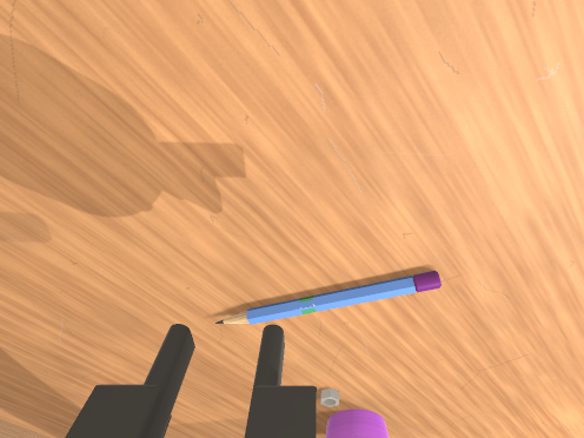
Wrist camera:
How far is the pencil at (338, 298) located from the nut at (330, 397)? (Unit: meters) 0.10 m
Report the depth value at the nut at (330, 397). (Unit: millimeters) 229 mm
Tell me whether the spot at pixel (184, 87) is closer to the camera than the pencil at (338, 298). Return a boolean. true
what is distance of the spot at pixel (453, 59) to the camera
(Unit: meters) 0.12 m
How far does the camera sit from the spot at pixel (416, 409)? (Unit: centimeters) 24 cm
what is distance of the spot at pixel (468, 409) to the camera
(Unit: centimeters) 24 cm
